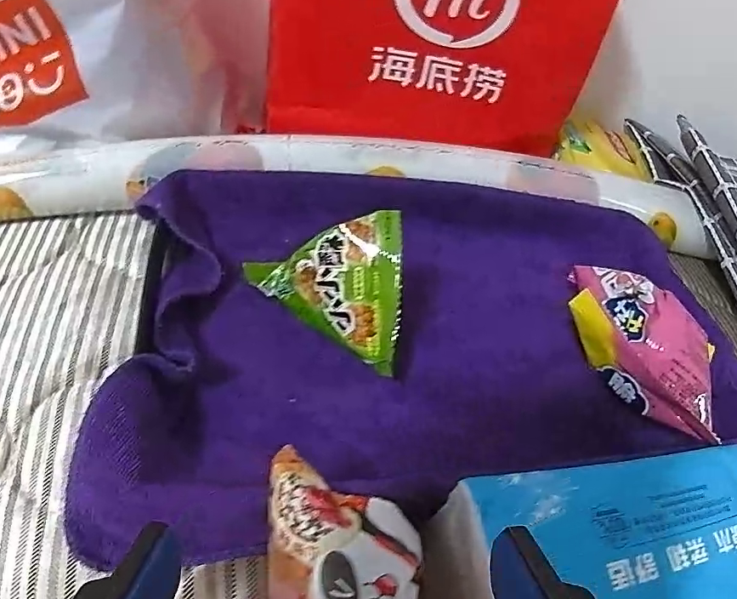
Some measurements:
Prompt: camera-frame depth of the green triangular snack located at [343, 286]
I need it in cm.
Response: 23.1 cm

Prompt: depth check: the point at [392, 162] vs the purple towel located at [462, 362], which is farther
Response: the point at [392, 162]

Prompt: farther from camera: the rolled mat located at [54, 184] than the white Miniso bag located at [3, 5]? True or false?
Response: true

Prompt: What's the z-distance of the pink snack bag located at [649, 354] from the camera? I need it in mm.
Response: 234 mm

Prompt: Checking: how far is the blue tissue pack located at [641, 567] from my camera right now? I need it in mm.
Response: 137 mm

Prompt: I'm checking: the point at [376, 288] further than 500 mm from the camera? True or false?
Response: false

